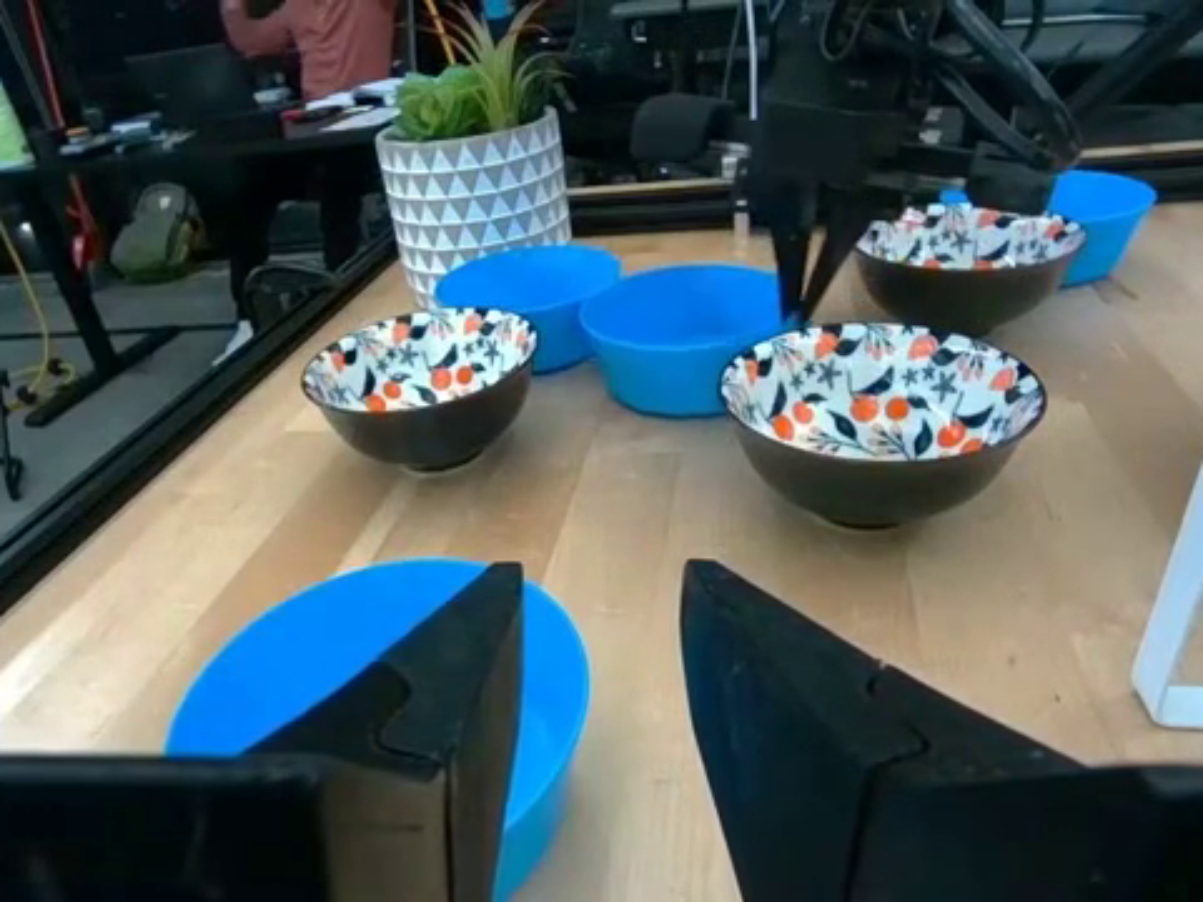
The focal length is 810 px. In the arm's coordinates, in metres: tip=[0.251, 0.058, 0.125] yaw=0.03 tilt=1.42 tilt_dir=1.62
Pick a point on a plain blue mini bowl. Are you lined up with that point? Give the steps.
Plain blue mini bowl: at (329, 630)
Spot straight below the gripper: below the image
Gap right in the image ≈ -0.095 m
Gap up in the image ≈ 0.129 m
Image right, in the arm's axes = (cos(yaw), sin(yaw)) = (cos(0.03), sin(0.03)) = (1.000, 0.030)
Image up, in the arm's axes = (-sin(yaw), cos(yaw)) = (-0.030, 1.000)
Move = gap right × image right + gap up × image up = -0.095 × (1.000, 0.030) + 0.129 × (-0.030, 1.000) = (-0.099, 0.126) m
Goal = tip + move = (0.251, 0.058) + (-0.099, 0.126) = (0.152, 0.184) m
Length of the move = √((-0.099)² + 0.126²) = 0.160 m
Lined up (within 0.02 m)? 0.160 ≥ 0.02, so no
